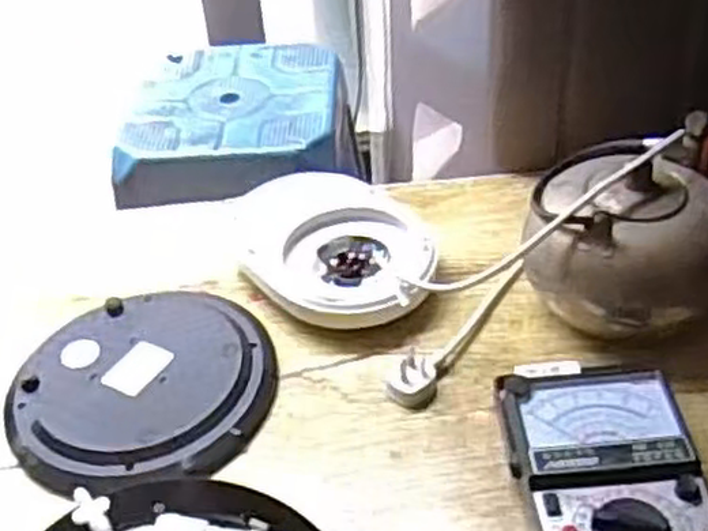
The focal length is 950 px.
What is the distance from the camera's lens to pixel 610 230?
2.309ft

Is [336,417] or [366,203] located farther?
[366,203]

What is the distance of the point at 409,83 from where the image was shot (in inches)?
49.59

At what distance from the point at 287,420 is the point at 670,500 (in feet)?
0.924

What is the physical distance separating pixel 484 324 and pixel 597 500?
21.9 centimetres

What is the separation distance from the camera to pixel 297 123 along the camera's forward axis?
1.067m

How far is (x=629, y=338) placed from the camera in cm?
72.8

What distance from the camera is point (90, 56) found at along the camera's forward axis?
2.525m

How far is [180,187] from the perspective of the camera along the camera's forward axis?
1.058 meters

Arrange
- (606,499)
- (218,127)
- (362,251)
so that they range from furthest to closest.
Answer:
(218,127), (362,251), (606,499)

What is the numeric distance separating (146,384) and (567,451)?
324 mm

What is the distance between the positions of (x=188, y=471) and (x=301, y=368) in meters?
0.139

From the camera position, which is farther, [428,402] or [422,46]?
[422,46]

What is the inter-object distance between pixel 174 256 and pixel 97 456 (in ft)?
3.658

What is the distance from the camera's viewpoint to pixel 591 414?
655 millimetres

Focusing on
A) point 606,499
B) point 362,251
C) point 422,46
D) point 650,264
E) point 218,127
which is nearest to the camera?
point 606,499

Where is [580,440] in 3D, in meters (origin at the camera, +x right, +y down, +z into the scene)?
(0.151, 0.117, 0.637)

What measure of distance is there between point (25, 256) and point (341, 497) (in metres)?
1.275

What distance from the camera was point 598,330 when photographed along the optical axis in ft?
2.399

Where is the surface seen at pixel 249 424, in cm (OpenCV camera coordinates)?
(-7.8, 11.9, 71.2)

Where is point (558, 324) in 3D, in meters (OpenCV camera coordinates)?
(0.167, 0.048, 0.777)

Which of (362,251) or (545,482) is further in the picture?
(362,251)

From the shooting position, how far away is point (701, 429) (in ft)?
2.235
